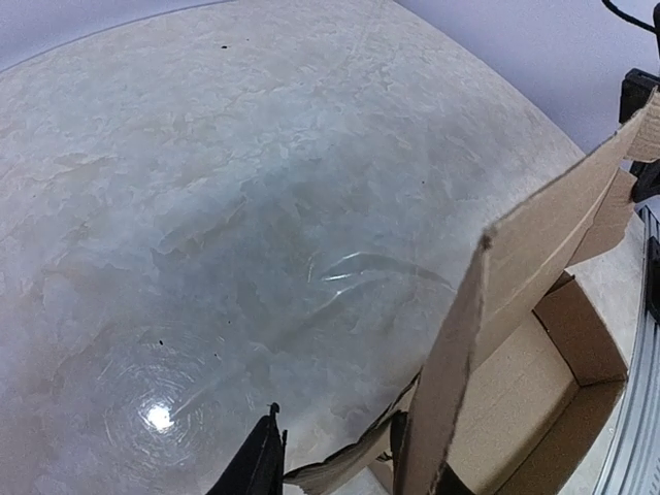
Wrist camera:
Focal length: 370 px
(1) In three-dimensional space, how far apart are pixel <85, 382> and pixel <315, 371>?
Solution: 13.8 centimeters.
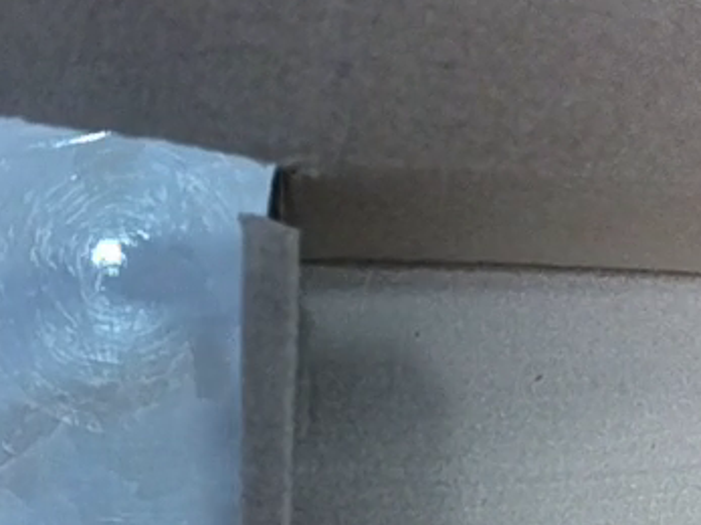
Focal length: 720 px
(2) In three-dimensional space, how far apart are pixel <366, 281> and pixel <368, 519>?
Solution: 4.2 centimeters.
